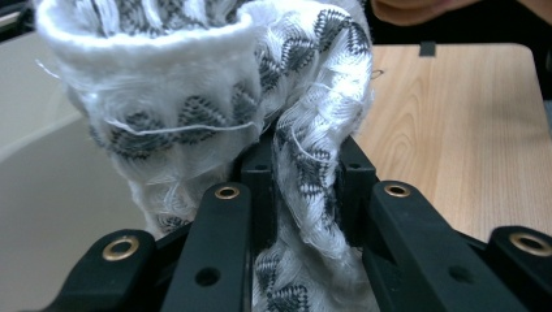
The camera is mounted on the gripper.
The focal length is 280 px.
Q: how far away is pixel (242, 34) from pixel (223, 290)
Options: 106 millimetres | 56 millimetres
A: 56 millimetres
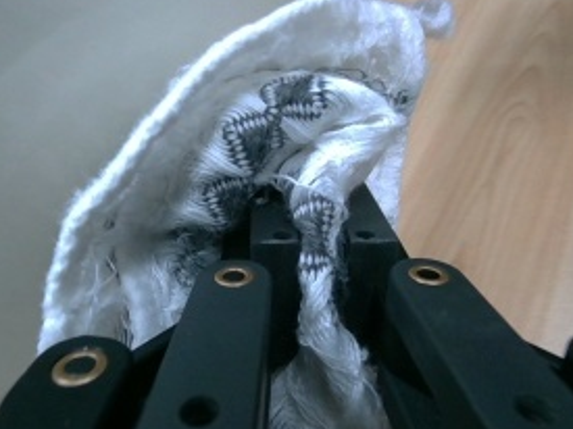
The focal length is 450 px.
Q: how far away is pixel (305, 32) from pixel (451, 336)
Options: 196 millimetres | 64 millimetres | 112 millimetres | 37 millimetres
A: 64 millimetres
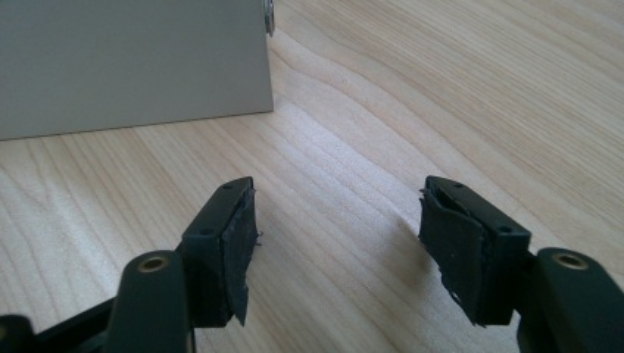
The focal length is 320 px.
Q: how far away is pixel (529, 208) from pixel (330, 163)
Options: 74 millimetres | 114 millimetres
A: 74 millimetres
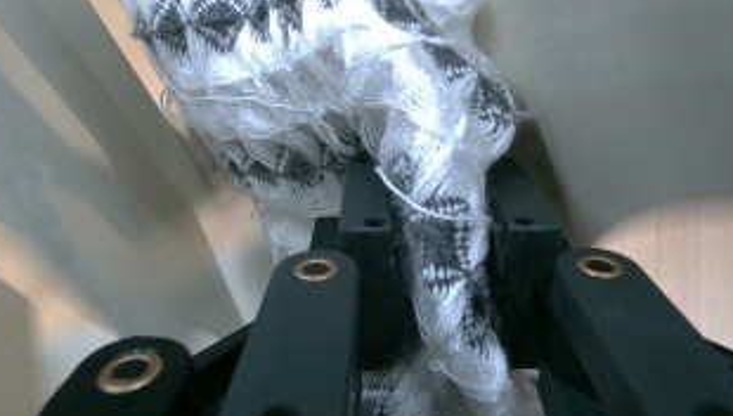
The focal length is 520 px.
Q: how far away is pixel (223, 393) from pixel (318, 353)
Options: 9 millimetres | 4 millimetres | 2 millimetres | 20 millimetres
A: 20 millimetres
